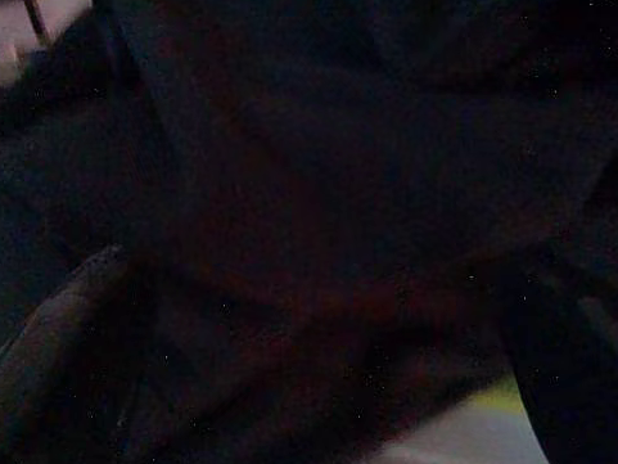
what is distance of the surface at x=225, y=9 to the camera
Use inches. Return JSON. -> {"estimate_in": 4}
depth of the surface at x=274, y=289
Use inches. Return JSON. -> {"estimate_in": 4}
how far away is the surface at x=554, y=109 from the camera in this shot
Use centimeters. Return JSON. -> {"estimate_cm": 9}
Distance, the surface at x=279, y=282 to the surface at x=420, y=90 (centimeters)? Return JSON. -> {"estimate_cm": 4}
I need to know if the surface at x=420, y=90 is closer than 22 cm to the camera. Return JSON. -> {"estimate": true}
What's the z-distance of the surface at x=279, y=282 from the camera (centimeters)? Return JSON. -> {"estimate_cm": 9}
